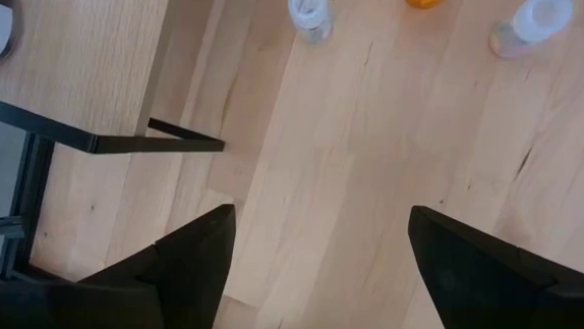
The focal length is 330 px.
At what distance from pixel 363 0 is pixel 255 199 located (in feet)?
0.732

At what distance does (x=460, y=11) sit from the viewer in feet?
1.005

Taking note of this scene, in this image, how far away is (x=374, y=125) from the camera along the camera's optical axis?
1.077 feet

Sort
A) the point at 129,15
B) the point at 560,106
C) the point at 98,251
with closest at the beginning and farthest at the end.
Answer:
the point at 129,15, the point at 560,106, the point at 98,251

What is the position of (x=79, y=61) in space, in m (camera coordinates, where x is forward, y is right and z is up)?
(0.206, -0.134, 0.065)

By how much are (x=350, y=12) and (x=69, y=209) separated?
0.372 meters

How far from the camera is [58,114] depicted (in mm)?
209

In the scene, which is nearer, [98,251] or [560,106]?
[560,106]

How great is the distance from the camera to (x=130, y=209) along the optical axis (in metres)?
0.360

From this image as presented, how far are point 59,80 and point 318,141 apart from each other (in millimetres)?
219

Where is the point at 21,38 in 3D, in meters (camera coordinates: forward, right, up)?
(0.211, -0.175, 0.082)

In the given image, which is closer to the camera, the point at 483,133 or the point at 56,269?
the point at 483,133

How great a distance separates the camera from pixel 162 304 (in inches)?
2.51

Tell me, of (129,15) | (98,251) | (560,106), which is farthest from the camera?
(98,251)

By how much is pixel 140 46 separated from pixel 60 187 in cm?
26.7

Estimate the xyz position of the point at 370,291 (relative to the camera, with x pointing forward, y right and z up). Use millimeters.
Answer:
(322, 78, -125)

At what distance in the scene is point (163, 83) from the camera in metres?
0.359

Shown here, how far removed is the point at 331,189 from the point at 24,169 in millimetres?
342

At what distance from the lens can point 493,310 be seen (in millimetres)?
66

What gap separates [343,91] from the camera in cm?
33.0

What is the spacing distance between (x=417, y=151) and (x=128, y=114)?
256mm

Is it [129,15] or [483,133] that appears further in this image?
[483,133]

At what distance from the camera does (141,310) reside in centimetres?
5.8
